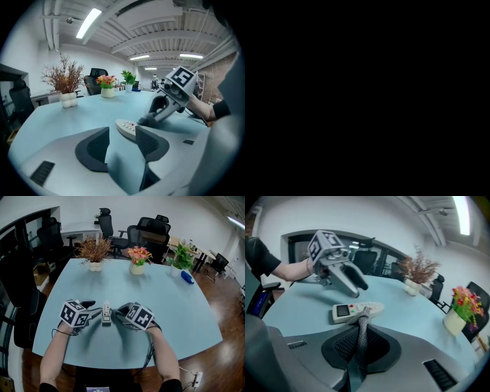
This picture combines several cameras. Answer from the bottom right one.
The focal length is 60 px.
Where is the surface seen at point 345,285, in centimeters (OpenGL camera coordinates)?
(-4.8, 1.9, -13.5)

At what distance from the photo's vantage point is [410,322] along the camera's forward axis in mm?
173

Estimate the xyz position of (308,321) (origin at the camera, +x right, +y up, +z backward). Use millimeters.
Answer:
(-135, -66, -105)

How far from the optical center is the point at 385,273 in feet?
7.158

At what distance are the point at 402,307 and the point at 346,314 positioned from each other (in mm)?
217

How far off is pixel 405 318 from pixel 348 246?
1.819m

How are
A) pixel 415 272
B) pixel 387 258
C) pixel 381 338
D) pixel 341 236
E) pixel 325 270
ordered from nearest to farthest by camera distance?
pixel 381 338 < pixel 325 270 < pixel 415 272 < pixel 341 236 < pixel 387 258

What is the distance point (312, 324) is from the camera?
10.4cm

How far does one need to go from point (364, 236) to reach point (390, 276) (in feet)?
4.763

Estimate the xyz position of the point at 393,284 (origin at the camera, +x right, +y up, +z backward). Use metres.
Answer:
(0.217, 0.081, -0.498)

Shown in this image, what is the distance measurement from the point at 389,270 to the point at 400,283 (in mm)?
1795

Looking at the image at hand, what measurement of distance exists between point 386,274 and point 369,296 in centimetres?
219.6

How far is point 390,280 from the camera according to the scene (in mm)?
562

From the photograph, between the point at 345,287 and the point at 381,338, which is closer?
the point at 381,338

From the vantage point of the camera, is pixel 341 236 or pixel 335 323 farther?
pixel 341 236

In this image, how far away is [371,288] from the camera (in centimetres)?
33.0

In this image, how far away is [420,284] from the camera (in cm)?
32.6

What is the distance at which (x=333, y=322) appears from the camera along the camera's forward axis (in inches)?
5.00

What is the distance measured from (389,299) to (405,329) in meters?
0.141

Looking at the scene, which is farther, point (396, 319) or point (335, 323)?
point (396, 319)

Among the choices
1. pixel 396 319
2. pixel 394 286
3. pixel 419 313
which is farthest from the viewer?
pixel 394 286

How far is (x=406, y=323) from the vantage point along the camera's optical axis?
0.555 feet

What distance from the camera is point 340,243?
5.66 inches
